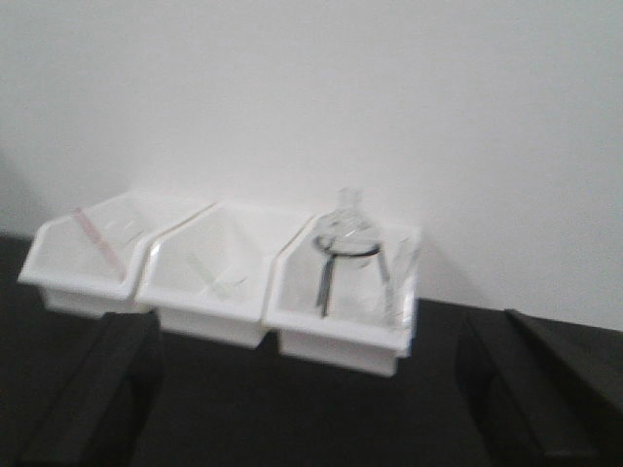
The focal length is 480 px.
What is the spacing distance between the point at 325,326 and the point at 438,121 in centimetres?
32.0

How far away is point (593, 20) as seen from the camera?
0.57m

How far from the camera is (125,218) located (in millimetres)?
760

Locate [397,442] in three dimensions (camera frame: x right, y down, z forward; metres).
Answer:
(0.079, 0.206, 0.441)

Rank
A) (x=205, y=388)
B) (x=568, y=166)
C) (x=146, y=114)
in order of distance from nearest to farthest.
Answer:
(x=205, y=388)
(x=568, y=166)
(x=146, y=114)

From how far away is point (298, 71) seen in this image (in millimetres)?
674

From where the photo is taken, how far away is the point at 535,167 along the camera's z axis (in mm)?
634

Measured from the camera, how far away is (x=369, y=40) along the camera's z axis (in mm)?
639

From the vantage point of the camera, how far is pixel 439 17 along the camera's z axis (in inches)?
24.08

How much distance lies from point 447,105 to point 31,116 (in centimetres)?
66.3

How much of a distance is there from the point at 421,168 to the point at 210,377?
0.39 m

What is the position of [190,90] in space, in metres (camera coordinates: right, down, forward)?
(-0.180, -0.189, 0.722)

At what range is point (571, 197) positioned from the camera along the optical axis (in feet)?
2.08

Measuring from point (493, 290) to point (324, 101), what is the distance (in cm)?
36.2

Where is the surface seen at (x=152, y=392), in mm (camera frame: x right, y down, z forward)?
(-34, 37, 103)

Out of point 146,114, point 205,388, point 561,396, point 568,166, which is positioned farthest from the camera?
point 146,114

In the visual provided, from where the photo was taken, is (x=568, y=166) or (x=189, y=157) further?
(x=189, y=157)

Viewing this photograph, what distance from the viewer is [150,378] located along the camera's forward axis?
0.330ft

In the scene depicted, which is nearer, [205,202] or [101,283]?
[101,283]

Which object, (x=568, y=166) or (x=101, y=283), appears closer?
(x=101, y=283)

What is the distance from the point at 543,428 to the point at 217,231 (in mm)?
679

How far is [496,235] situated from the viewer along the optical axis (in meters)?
0.67

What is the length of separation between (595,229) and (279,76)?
0.47 m
